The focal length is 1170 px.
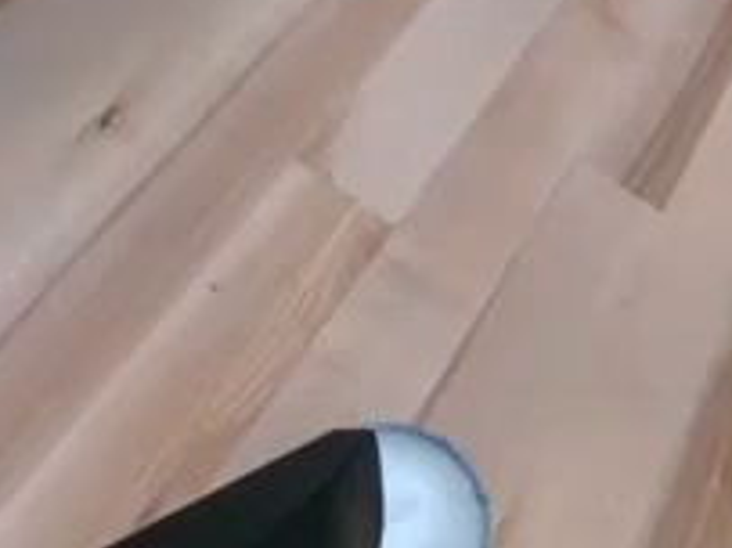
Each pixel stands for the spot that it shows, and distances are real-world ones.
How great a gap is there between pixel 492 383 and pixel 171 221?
0.420 feet

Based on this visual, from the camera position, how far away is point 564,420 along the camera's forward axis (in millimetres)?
438

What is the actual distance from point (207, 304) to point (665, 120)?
0.23m

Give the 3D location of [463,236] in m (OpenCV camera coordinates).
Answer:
(0.040, -0.015, 0.468)

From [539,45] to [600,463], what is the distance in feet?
0.66

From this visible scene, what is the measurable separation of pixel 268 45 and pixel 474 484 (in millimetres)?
205

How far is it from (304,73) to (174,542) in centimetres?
41.5

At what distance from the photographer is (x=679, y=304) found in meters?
0.48

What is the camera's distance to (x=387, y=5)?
0.52m

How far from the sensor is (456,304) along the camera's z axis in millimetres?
453

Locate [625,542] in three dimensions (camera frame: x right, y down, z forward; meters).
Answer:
(0.094, 0.099, 0.418)

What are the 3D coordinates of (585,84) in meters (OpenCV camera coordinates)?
(0.100, -0.086, 0.525)

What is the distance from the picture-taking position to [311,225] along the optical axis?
0.46 meters

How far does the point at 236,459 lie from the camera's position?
1.322 ft

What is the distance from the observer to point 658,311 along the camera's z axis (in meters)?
0.47

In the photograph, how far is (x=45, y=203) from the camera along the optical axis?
43.5 centimetres

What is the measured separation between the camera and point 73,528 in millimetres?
377

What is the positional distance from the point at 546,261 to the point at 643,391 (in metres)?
0.07
